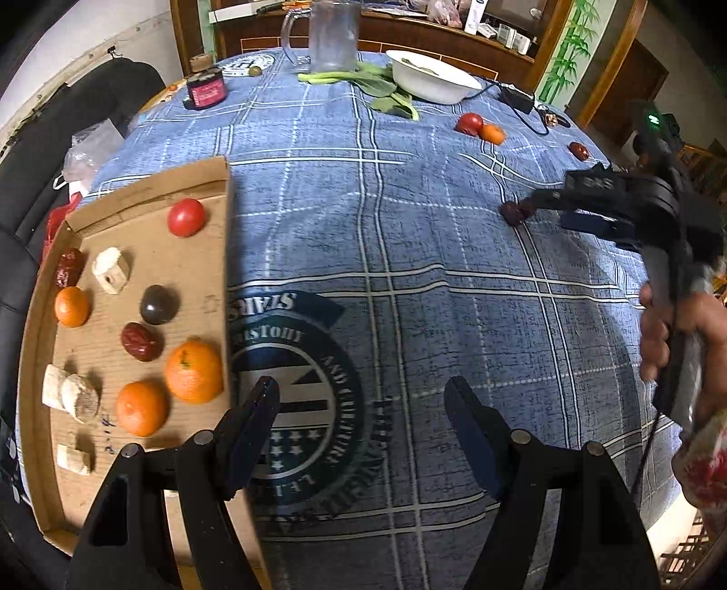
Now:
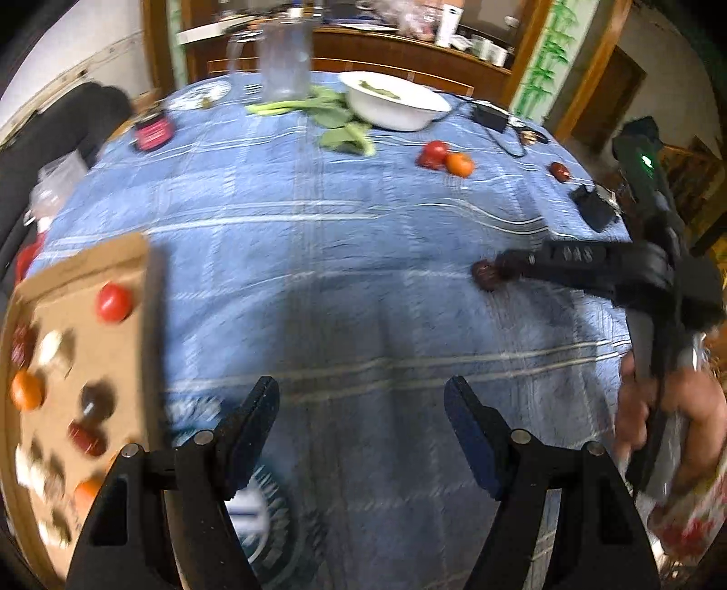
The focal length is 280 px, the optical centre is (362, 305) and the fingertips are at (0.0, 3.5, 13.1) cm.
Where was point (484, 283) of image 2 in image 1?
[513, 221]
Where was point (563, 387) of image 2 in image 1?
[584, 316]
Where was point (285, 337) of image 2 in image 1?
[354, 247]
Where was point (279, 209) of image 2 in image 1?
[343, 153]
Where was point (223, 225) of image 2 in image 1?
[293, 162]
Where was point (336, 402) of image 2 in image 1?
[400, 299]
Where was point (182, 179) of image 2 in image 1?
[244, 128]
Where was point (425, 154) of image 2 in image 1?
[461, 123]
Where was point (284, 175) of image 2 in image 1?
[344, 129]
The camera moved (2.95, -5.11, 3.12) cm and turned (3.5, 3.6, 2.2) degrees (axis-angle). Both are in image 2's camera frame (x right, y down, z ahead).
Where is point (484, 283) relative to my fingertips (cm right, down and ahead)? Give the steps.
Match in image 1: (513, 221)
Lens distortion: too large to triangulate
Estimated depth ≈ 20.8 cm
Right of the camera ≈ 9.8 cm
Down from the camera ≈ -1.7 cm
From the fingertips = (right, down, depth) - fingertips = (9.8, -1.7, 20.8) - (0.0, 3.5, 13.1) = (9.8, -5.2, 7.7) cm
Would the fingertips close on that exact spot? no
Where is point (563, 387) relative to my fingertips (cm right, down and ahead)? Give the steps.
Match in image 1: (584, 316)
Lens distortion: too large to triangulate
Estimated depth ≈ 17.9 cm
Right of the camera ≈ 16.6 cm
Down from the camera ≈ 6.7 cm
From the fingertips = (right, down, depth) - fingertips = (16.6, 6.7, 17.9) - (0.0, 3.5, 13.1) = (16.6, 3.2, 4.8) cm
Would the fingertips close on that exact spot? no
